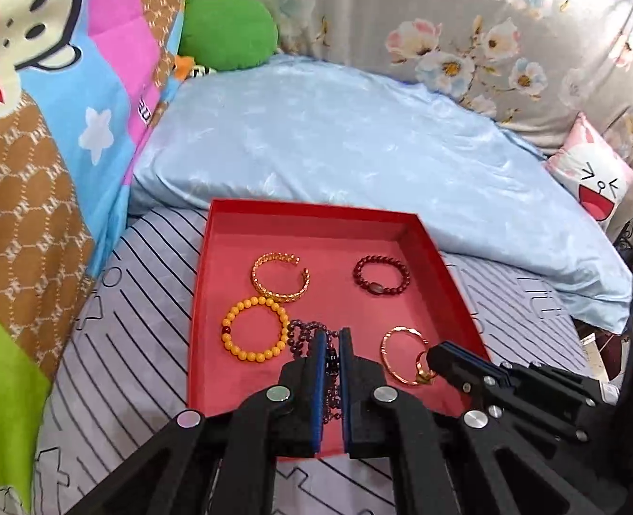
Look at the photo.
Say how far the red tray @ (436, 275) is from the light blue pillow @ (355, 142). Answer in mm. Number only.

283

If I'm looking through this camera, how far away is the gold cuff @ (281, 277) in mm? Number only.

291

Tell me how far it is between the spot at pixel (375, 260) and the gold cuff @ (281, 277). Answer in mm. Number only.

112

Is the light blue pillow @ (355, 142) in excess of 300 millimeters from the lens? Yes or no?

yes

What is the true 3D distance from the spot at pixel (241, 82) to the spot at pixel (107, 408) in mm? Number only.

692

